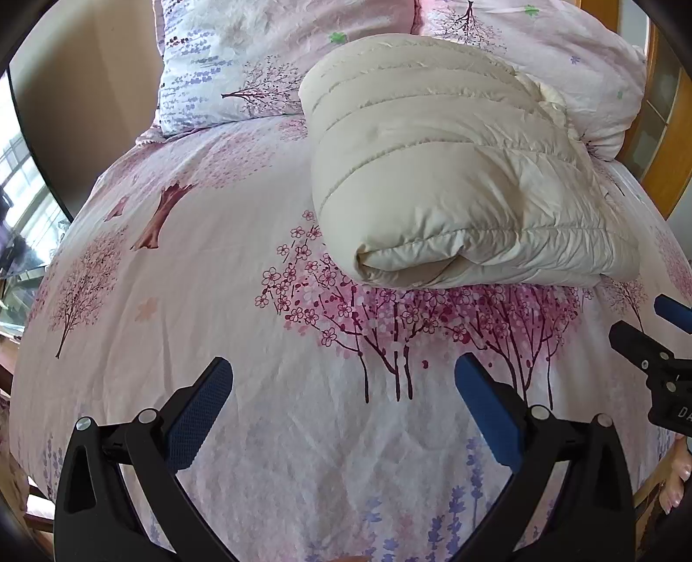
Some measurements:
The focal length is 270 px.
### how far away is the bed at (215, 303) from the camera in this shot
16.5 centimetres.

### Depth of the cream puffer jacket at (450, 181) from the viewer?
9.9 centimetres.

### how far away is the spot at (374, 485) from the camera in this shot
9.8 centimetres.

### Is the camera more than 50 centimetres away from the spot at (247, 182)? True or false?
False.

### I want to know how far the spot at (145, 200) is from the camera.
23.8 centimetres.

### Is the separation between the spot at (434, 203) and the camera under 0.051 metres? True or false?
False.

